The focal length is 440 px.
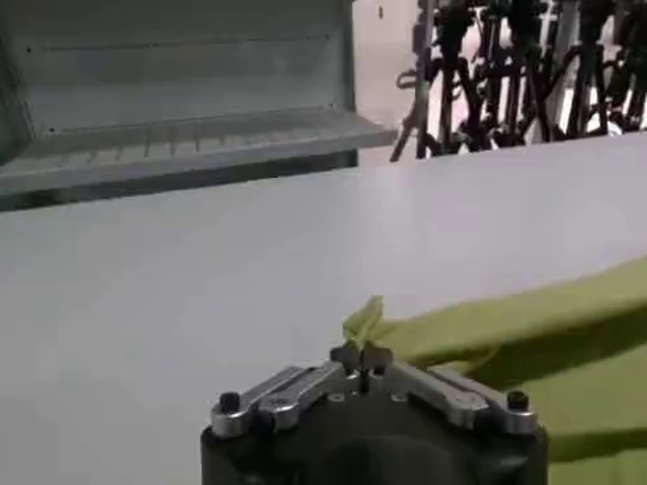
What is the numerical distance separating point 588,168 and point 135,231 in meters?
0.580

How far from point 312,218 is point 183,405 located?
263mm

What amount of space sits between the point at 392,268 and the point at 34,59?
117.8 cm

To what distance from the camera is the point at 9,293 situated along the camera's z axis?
35.1 centimetres

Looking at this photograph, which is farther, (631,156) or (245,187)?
(631,156)

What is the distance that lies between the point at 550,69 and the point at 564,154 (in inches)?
41.60

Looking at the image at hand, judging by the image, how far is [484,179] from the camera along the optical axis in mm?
552

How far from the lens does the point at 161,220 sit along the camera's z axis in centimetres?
47.2

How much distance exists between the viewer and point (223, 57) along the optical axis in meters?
1.233

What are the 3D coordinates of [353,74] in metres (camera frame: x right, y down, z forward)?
(0.094, -0.519, 1.349)

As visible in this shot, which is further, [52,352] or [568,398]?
[52,352]

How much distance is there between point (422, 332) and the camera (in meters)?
0.249

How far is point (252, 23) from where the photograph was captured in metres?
1.222

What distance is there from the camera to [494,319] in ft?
0.825

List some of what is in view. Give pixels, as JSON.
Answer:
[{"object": "cloth", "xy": [365, 323]}]

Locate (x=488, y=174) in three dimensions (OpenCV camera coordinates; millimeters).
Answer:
(219, -90, 573)

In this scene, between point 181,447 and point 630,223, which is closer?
point 181,447

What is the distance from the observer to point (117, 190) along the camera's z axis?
1243 millimetres
